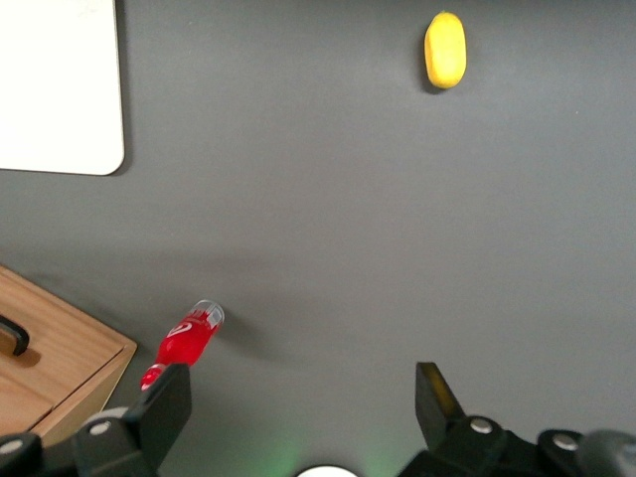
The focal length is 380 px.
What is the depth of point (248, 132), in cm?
53.0
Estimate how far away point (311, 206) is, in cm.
55.2
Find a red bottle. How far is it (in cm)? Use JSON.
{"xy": [186, 340], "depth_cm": 48.9}
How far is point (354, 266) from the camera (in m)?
0.572
